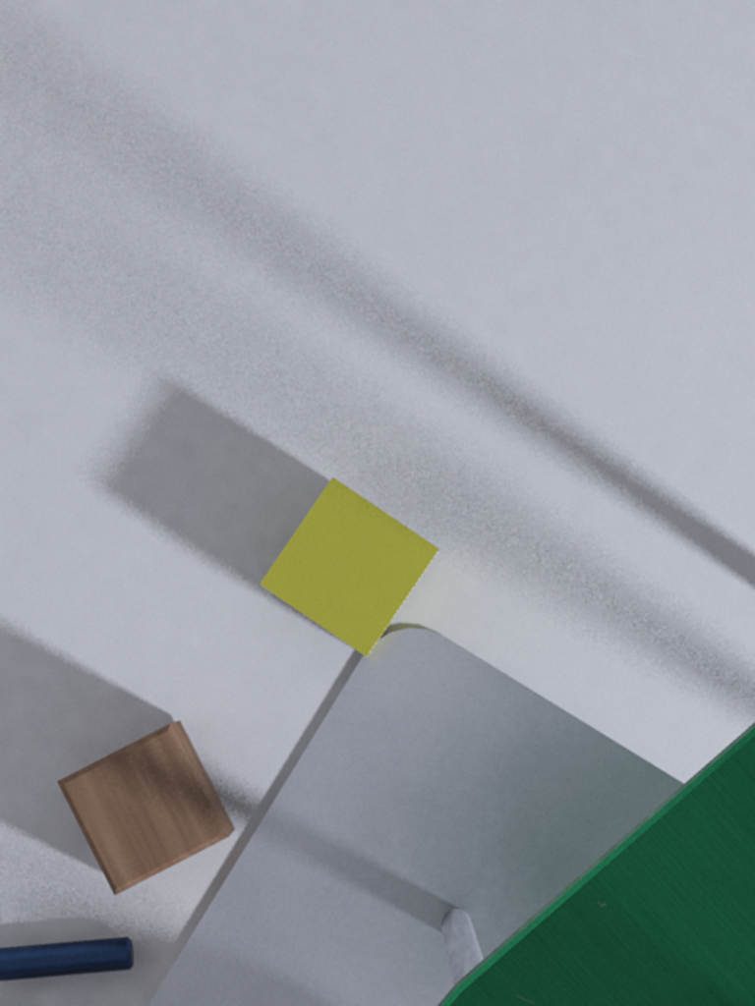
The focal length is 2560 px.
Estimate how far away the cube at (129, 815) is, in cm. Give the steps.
Physical span ≈ 3.6 cm
Edges: (85, 838), (208, 776)
Span in the image = √((208 - 85)² + (838 - 776)²) = 138 px
Distance = focal length × physical span / span in the image = 2560 × 3.6 / 138 = 66.8 cm
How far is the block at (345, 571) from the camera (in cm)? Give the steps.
Physical span ≈ 3.3 cm
Edges: (313, 620), (385, 513)
Span in the image = √((385 - 313)² + (620 - 513)²) = 129 px
Distance = focal length × physical span / span in the image = 2560 × 3.3 / 129 = 65.5 cm
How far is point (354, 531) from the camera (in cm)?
65.3
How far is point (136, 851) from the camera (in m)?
0.643
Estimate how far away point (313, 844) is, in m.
0.673
